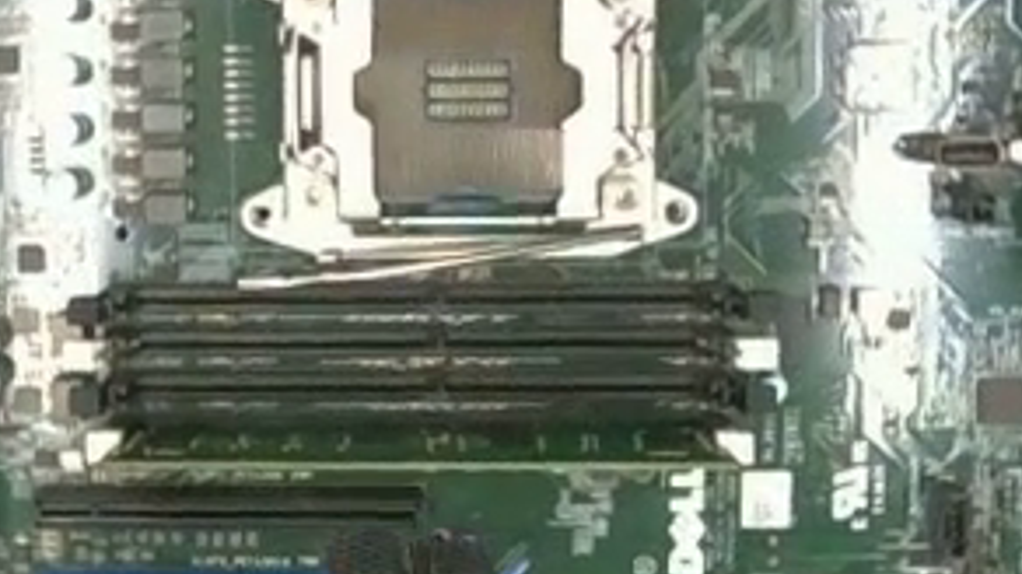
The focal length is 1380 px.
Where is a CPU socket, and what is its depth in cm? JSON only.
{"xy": [463, 61], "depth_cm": 31.2}
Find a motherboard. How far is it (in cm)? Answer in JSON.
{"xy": [316, 113], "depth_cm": 31.4}
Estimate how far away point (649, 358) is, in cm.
31.3
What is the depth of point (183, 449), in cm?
31.2
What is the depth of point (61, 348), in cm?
32.2
